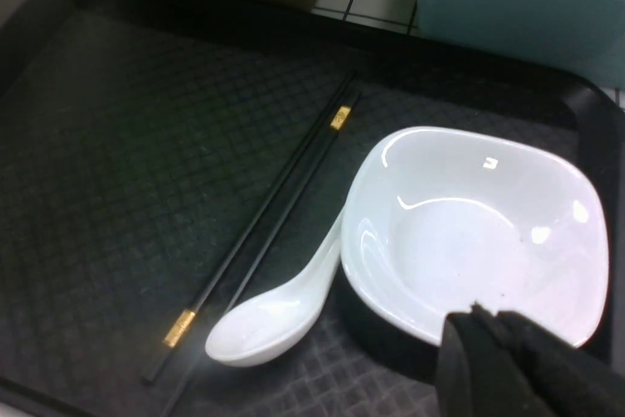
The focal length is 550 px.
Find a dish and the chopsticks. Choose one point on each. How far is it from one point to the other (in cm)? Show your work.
Dish: at (464, 235), depth ≈ 30.7 cm
Chopsticks: at (265, 210), depth ≈ 32.6 cm
Gap in the image plane ≈ 11.2 cm
Depth gap = 32.6 - 30.7 = 1.9 cm
Distance = sqrt(gap in the image plane^2 + depth gap^2) = sqrt(11.2^2 + 1.9^2) = 11.4 cm
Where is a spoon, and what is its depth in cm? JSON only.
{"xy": [271, 317], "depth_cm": 27.3}
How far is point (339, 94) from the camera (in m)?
0.37
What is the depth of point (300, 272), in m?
0.30
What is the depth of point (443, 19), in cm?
36.5
